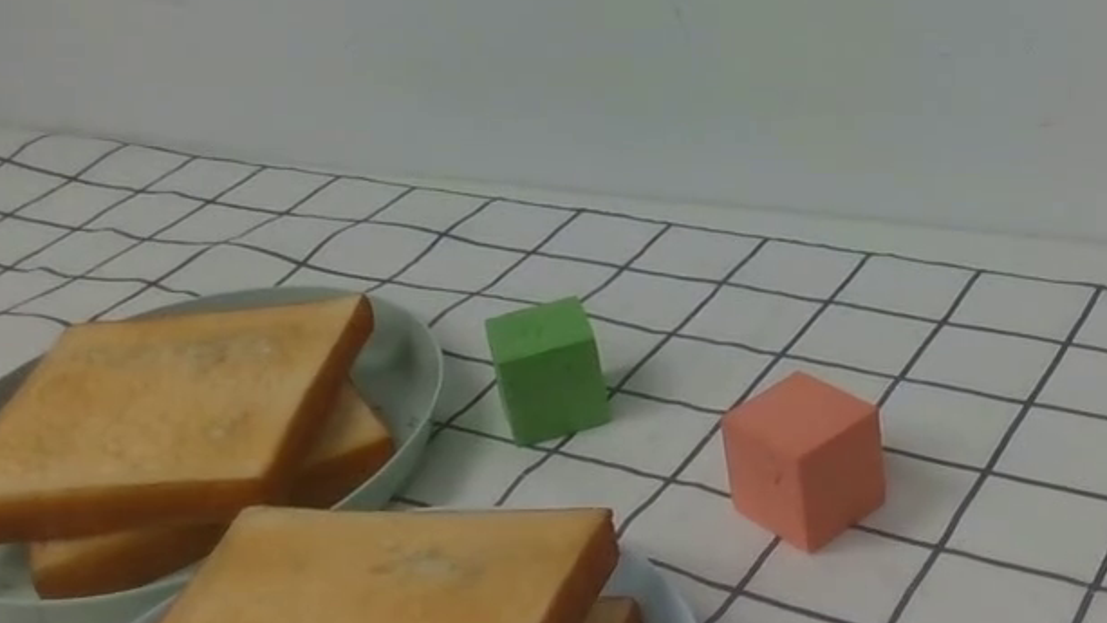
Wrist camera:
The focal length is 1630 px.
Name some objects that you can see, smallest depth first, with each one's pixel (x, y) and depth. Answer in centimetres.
orange cube: [804, 454], 49.6 cm
toasted bread slice: [354, 443], 55.5 cm
green cube: [546, 358], 57.1 cm

